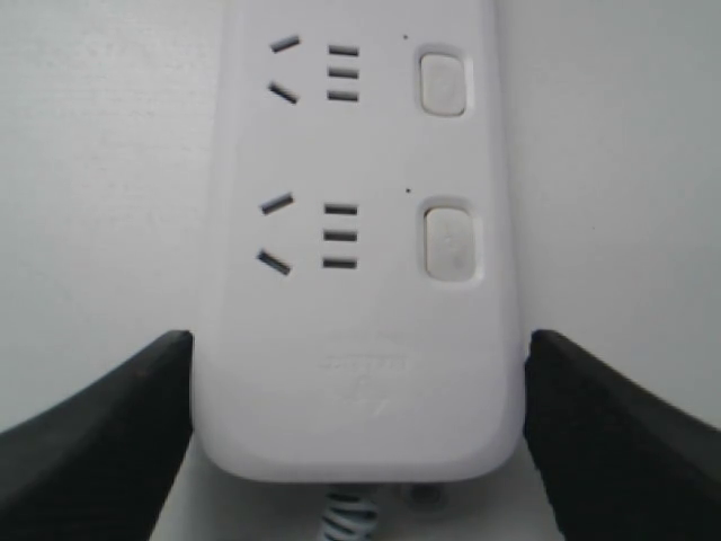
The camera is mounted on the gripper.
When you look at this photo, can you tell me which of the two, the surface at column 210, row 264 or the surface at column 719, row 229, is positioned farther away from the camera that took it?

surface at column 719, row 229

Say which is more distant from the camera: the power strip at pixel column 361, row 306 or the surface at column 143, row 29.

surface at column 143, row 29

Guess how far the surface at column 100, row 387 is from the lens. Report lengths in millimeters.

91

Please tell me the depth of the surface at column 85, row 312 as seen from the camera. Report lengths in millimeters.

138

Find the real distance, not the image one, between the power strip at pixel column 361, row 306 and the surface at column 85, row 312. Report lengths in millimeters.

72

